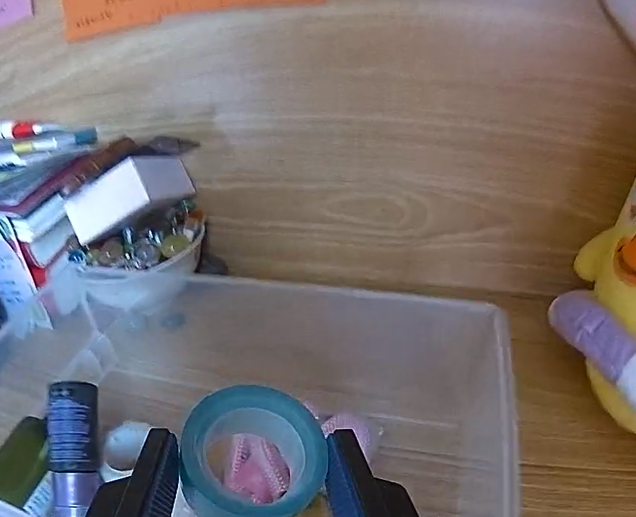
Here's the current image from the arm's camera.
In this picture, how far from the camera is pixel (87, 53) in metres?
0.322
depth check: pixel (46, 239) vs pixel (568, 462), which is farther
pixel (46, 239)
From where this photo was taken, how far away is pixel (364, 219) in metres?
0.351
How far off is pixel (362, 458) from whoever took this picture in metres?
0.100
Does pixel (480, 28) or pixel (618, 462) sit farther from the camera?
pixel (480, 28)
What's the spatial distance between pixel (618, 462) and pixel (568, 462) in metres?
0.035
